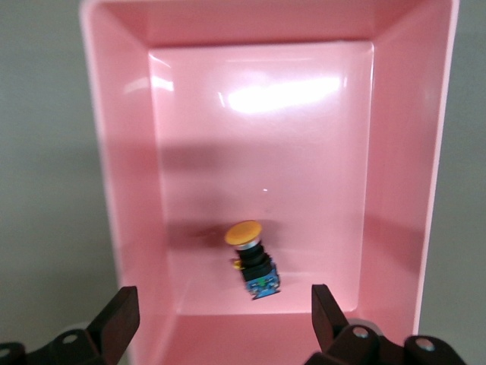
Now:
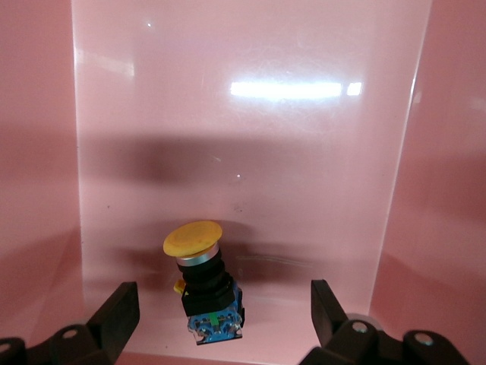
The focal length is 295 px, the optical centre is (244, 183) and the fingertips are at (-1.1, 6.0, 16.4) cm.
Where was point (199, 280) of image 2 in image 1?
[250, 258]
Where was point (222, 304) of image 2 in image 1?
[265, 272]
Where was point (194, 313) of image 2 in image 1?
[249, 279]
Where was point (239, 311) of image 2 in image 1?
[276, 275]
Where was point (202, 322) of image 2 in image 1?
[254, 284]
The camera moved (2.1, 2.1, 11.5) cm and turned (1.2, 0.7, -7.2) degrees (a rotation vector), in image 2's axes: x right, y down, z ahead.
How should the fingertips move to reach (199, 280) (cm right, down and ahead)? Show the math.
Match in image 1: (250, 258)
Lens distortion: small
Corrected for the turn = (250, 258) rotated by (-1.2, -0.7, 7.2) degrees = (237, 265)
Shift in x = 237 - 199 = 38 px
Pixels from centre = 237 - 244 = -7 px
Depth = (focal length * move right - pixels from centre * move ahead) / shift = (295 * 2.1 - (-7) * 11.5) / 38 = (619.5 - (-80.5)) / 38 = 700 / 38 = 18.4 cm
Right of the camera = (x - centre x) * depth / focal length = (199 - 244) * 18.4 / 295 = -2.8 cm
Down from the camera = (y - centre y) * depth / focal length = (280 - 183) * 18.4 / 295 = 6.1 cm
Offset = (right, down, depth) - fingertips = (-2.8, 6.1, 18.4) - (-1.1, 6.0, 16.4) = (-1.7, 0.1, 2.0) cm
If I closed now, would that point be between the fingertips? no
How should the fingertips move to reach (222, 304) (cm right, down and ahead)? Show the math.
Match in image 1: (265, 272)
Lens distortion: small
Corrected for the turn = (265, 272) rotated by (-1.2, -0.7, 7.2) degrees = (250, 280)
Shift in x = 250 - 222 = 28 px
Pixels from centre = 250 - 244 = 6 px
Depth = (focal length * move right - pixels from centre * move ahead) / shift = (295 * 2.1 - 6 * 11.5) / 28 = (619.5 - 69) / 28 = 550.5 / 28 = 19.7 cm
Right of the camera = (x - centre x) * depth / focal length = (222 - 244) * 19.7 / 295 = -1.5 cm
Down from the camera = (y - centre y) * depth / focal length = (304 - 183) * 19.7 / 295 = 8.1 cm
Offset = (right, down, depth) - fingertips = (-1.5, 8.1, 19.7) - (-1.1, 6.0, 16.4) = (-0.4, 2.1, 3.3) cm
If I closed now, would that point be between the fingertips? no
